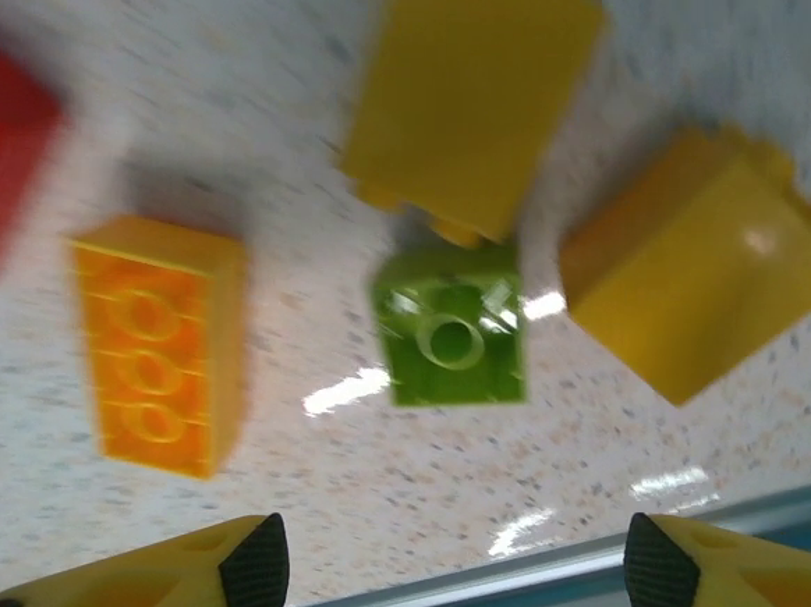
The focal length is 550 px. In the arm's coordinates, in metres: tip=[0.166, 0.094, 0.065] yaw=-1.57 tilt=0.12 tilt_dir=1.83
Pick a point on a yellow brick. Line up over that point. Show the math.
Yellow brick: at (471, 98)
Going straight down, the gripper lands at: (472, 416)
Error right in the image ≈ 0.000 m
Error up in the image ≈ 0.067 m
Image right, in the arm's axes = (cos(yaw), sin(yaw)) = (cos(-1.57), sin(-1.57)) = (0.001, -1.000)
Image up, in the arm's axes = (-sin(yaw), cos(yaw)) = (1.000, 0.001)
Move = error right · image right + error up · image up = 0.000 · (0.001, -1.000) + 0.067 · (1.000, 0.001) = (0.067, 0.000) m
Goal = tip + move = (0.166, 0.094) + (0.067, 0.000) = (0.233, 0.094) m
Distance to move = √(0.067² + 0.000²) = 0.067 m
Lined up already (within 0.02 m)? 0.067 ≥ 0.02, so no
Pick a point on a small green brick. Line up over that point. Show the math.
Small green brick: at (449, 339)
Going straight down, the gripper lands at: (472, 416)
Error right in the image ≈ -0.005 m
Error up in the image ≈ 0.018 m
Image right, in the arm's axes = (cos(yaw), sin(yaw)) = (cos(-1.57), sin(-1.57)) = (0.001, -1.000)
Image up, in the arm's axes = (-sin(yaw), cos(yaw)) = (1.000, 0.001)
Move = error right · image right + error up · image up = -0.005 · (0.001, -1.000) + 0.018 · (1.000, 0.001) = (0.018, 0.005) m
Goal = tip + move = (0.166, 0.094) + (0.018, 0.005) = (0.184, 0.099) m
Distance to move = √(0.018² + 0.005²) = 0.019 m
Lined up already (within 0.02 m)? 0.019 < 0.02, so yes
